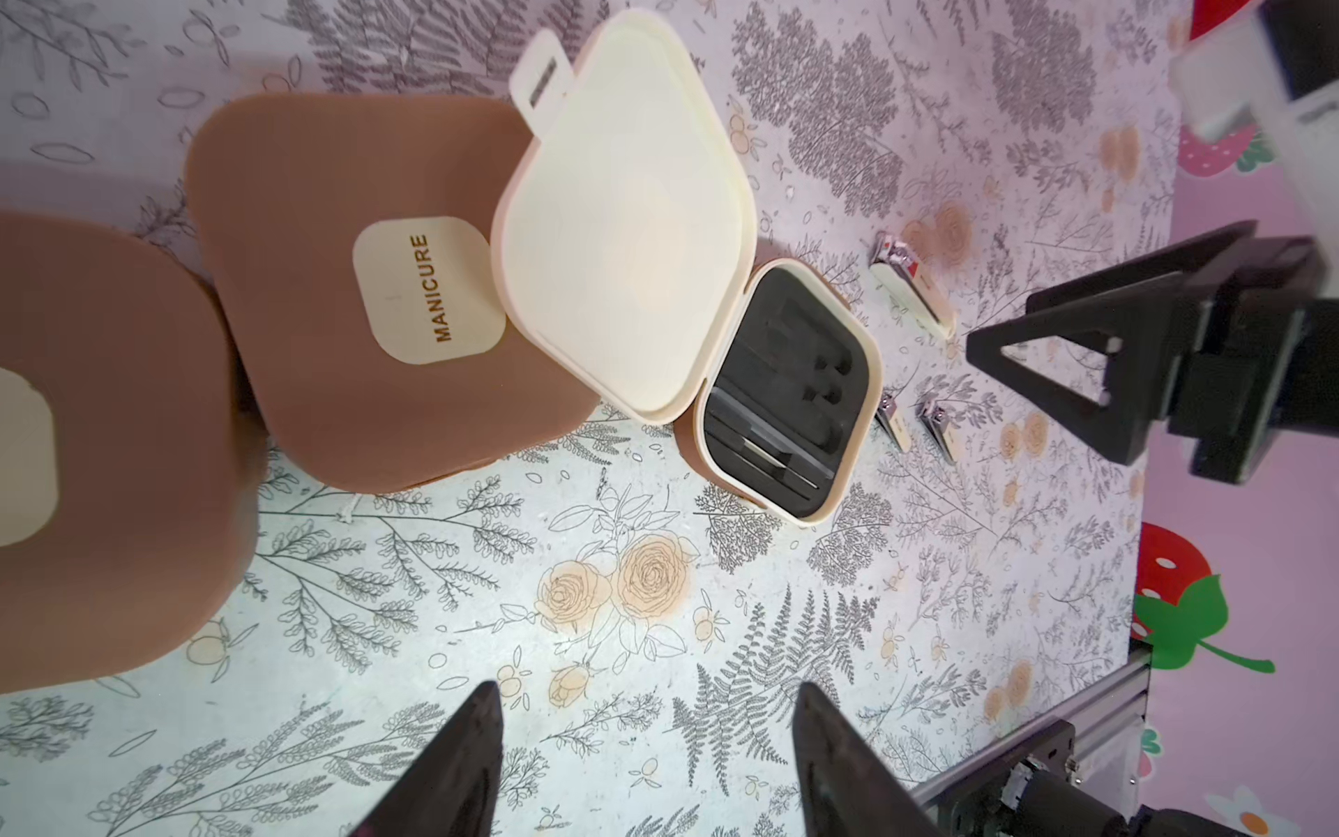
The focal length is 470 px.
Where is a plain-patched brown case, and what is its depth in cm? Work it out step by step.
Position in the image: (108, 506)
Edges: (134, 238), (134, 667)
Size in the image = 667 - 238 = 429 px
Actual size ≈ 10.0 cm
Distance from the camera = focal length × actual size / size in the image = 470 × 10.0 / 429 = 11.0 cm
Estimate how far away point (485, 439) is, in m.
0.15
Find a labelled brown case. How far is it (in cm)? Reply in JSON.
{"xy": [303, 217], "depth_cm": 12.7}
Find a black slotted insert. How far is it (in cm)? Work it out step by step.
Position in the image: (791, 361)
Edges: (749, 487), (828, 309)
Size in the image = √((828 - 749)² + (487 - 309)²) = 195 px
Actual size ≈ 9.5 cm
Distance from the camera = focal length × actual size / size in the image = 470 × 9.5 / 195 = 22.9 cm
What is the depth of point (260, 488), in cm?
14.7
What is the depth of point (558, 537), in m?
0.20
